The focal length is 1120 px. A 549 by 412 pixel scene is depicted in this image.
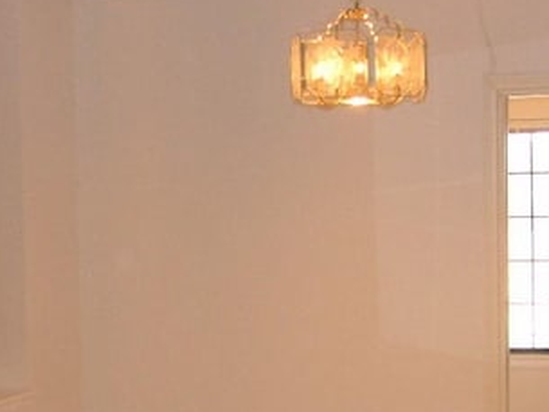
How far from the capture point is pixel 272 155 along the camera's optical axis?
5153 millimetres

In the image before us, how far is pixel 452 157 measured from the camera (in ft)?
16.2

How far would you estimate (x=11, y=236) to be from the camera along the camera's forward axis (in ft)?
16.3

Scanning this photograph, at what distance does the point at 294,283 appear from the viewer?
16.8 ft

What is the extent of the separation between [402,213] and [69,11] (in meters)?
1.85

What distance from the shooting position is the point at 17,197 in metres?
4.94

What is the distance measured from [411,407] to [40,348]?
5.52ft

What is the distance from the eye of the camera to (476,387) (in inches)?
190

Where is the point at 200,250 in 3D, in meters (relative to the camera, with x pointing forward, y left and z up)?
(5.23, 0.34, -0.21)

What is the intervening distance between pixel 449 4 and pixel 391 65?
196 centimetres

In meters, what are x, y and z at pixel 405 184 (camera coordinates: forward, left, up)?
(4.98, -0.58, 0.10)

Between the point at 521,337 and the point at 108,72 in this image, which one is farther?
the point at 521,337

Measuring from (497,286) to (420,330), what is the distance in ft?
1.28

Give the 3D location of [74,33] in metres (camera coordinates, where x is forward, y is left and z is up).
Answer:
(5.42, 0.95, 0.82)

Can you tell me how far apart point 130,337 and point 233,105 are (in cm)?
120

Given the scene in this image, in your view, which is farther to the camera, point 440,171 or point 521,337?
point 521,337

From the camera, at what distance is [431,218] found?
4948 millimetres

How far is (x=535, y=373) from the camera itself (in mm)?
7258

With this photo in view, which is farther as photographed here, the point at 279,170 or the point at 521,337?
the point at 521,337

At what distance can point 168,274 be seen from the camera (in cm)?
527

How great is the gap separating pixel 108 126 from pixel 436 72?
61.8 inches
